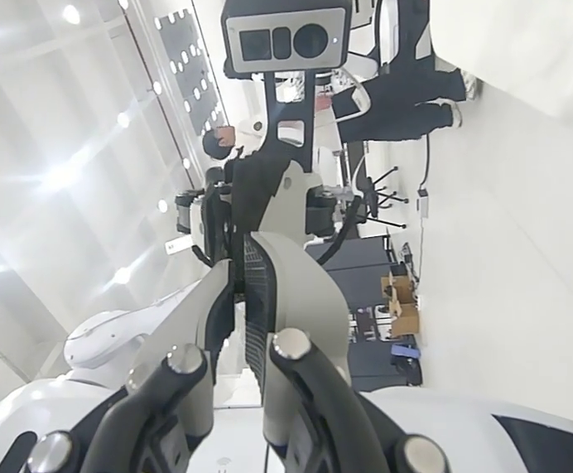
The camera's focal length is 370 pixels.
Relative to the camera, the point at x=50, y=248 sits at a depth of 4.27 m.
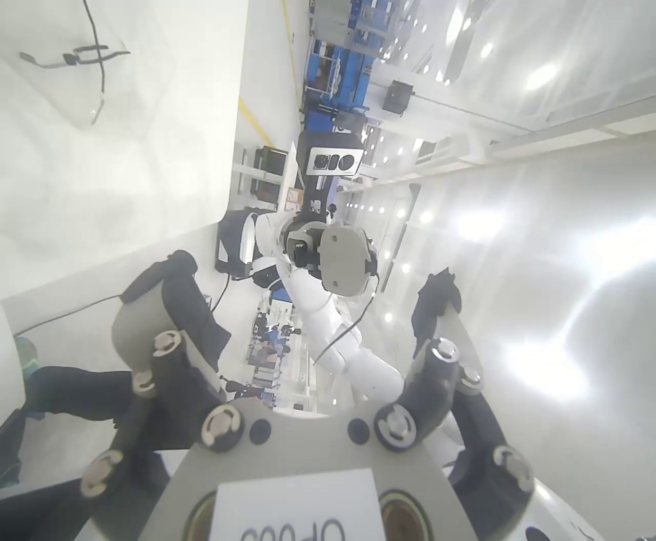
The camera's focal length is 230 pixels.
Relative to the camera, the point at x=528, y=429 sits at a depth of 3.20 m.
